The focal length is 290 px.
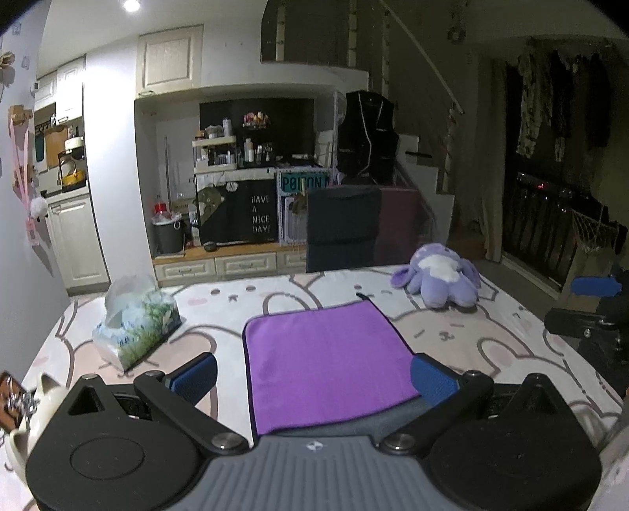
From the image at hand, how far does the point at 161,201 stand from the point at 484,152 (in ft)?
10.592

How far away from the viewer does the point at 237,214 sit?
2.133 metres

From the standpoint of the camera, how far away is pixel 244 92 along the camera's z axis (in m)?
1.841

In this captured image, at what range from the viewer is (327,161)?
2138 mm

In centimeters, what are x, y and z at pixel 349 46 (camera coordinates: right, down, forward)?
(26.5, -174.9, 159.3)

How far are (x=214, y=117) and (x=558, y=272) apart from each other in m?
3.366

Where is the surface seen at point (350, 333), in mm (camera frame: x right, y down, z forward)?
(70, 89, 554)

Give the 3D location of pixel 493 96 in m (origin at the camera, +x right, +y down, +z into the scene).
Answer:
(1.910, -2.010, 2.173)

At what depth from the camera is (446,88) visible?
1.867m

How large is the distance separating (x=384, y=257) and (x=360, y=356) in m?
1.817

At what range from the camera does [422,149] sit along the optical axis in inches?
83.55

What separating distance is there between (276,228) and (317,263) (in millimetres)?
943

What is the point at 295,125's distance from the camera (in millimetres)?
2207

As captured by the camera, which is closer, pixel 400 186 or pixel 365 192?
pixel 365 192

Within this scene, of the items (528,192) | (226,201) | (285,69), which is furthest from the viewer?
(528,192)

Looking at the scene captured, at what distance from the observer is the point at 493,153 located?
2.435 metres

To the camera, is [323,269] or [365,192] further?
[323,269]

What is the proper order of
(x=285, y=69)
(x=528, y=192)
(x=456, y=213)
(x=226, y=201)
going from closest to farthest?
(x=285, y=69), (x=226, y=201), (x=528, y=192), (x=456, y=213)

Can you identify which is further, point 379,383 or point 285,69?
point 285,69

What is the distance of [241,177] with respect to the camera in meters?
2.006

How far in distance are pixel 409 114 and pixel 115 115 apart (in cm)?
220.6

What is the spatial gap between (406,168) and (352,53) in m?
1.021

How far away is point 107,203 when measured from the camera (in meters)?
1.725
